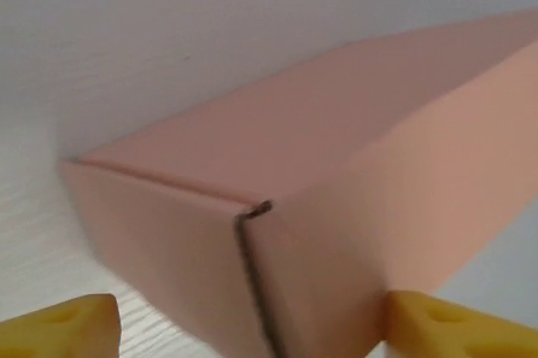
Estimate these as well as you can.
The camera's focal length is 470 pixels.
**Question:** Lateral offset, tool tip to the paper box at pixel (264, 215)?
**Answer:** right 0.004 metres

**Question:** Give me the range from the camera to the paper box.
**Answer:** 0.074 metres

